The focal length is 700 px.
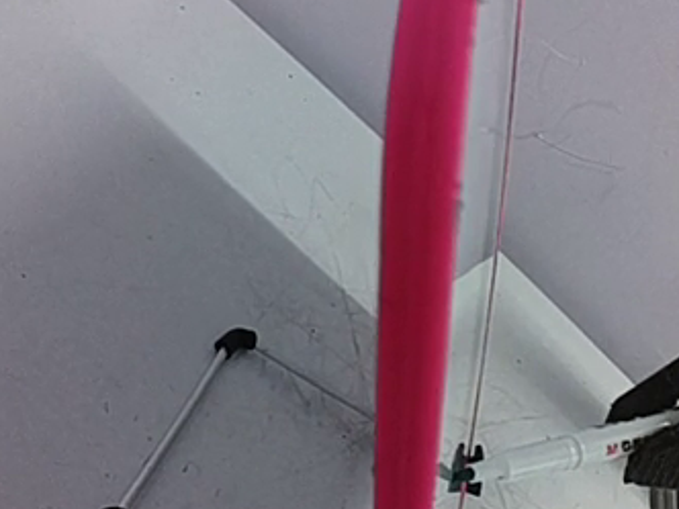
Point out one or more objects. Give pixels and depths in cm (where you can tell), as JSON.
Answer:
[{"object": "marker", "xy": [573, 454], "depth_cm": 16.8}, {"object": "wire stand", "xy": [164, 442]}]

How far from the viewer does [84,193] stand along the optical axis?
1.240 feet

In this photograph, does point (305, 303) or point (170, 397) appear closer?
point (170, 397)

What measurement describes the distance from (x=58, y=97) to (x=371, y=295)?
10.04 inches

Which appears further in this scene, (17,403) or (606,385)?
(606,385)

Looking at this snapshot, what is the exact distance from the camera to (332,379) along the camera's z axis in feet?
1.329

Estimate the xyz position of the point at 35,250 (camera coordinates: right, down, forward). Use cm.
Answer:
(-15.2, -0.2, 32.7)

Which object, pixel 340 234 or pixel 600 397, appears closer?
pixel 340 234

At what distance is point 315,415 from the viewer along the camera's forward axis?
375 millimetres

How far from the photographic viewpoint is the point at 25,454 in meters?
0.252

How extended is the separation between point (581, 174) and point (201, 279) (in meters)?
0.441

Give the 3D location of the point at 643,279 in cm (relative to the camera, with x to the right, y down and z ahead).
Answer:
(31.9, 2.5, 68.5)

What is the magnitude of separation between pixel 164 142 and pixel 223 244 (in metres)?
0.093

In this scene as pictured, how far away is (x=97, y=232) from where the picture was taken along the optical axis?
365 millimetres

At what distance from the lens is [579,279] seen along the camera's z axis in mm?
707

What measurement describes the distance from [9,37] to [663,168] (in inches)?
23.51

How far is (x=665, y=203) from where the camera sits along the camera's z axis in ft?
2.145

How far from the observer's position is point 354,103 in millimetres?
743
